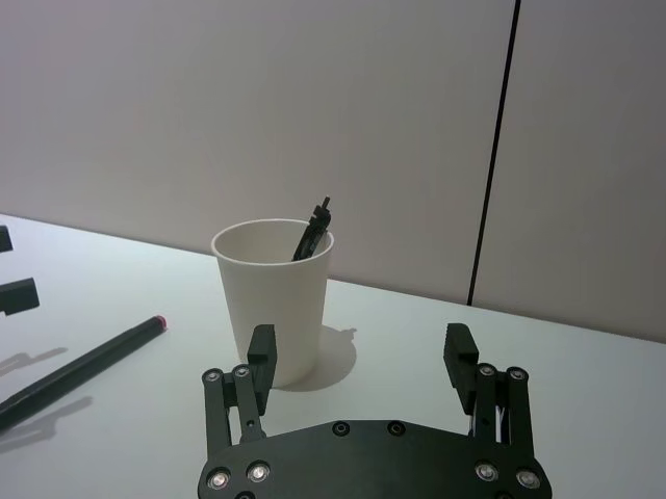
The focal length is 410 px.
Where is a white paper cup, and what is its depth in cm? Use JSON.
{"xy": [276, 290], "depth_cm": 27.0}
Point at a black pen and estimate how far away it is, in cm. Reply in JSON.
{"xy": [24, 404], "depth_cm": 28.5}
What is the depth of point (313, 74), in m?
0.406
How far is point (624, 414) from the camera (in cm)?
30.2
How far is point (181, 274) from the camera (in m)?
0.490
